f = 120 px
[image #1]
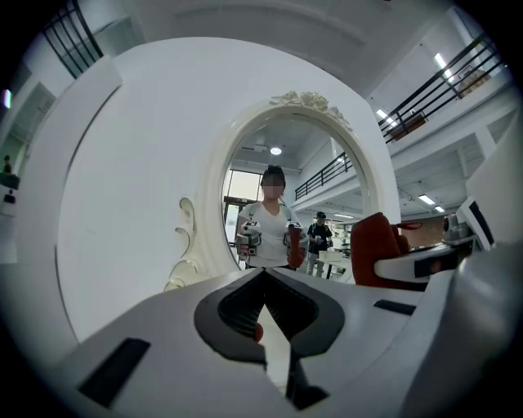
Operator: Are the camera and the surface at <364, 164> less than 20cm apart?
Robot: No.
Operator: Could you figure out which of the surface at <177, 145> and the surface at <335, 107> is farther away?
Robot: surface at <335, 107>
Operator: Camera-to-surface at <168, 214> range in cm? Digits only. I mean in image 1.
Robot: 22.9
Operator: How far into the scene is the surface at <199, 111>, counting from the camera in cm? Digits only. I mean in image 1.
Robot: 28.7
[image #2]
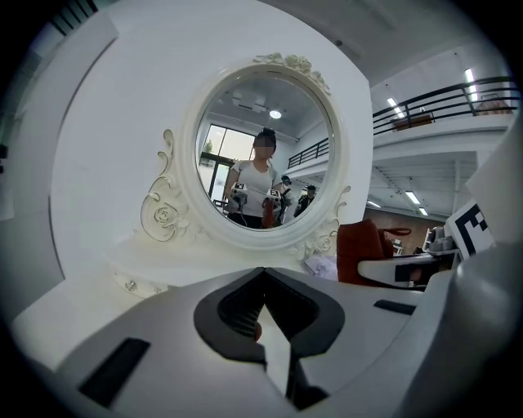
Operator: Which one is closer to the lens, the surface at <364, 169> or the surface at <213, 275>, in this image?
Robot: surface at <213, 275>
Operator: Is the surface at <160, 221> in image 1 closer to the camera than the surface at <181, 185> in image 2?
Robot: Yes.
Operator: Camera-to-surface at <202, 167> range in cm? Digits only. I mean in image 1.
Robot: 25.0
